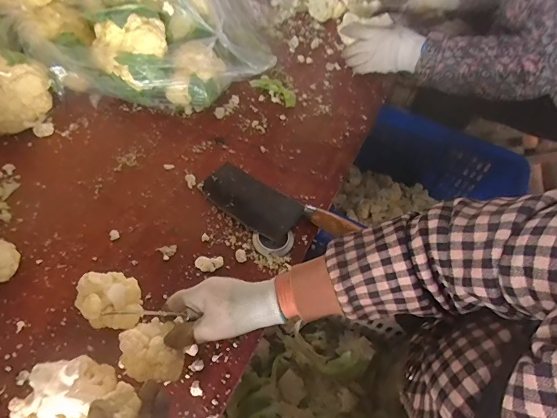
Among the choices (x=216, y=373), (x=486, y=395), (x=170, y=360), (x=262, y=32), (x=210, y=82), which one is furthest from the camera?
(x=262, y=32)

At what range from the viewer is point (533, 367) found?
0.663 ft

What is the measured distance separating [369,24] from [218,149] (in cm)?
46.0

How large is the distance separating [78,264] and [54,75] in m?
0.33

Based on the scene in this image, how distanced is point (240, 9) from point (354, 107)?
0.37m

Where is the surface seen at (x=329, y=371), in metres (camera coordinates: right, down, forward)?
(0.088, 0.279, 0.630)

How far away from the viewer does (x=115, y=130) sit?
0.68m

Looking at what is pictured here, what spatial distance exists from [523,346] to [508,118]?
2.252ft

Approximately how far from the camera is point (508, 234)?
0.28 m

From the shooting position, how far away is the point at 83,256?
21.10 inches

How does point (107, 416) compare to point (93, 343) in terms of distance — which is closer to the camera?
point (107, 416)

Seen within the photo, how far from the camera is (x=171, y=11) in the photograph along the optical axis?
2.195 ft

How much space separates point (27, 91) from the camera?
0.59 metres

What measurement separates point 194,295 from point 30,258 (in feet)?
0.95

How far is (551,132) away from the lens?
0.81 metres

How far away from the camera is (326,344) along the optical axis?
0.67m

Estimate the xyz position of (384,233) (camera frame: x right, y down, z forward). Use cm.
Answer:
(11.0, 2.6, 37.8)

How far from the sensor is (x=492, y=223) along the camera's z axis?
0.30 metres

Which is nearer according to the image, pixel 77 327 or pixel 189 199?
pixel 77 327

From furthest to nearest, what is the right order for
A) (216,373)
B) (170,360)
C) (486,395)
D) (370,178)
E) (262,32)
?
(370,178) → (262,32) → (216,373) → (170,360) → (486,395)

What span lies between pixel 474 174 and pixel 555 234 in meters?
0.74

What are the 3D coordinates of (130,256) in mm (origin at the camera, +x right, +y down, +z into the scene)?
(-220, 71, 543)
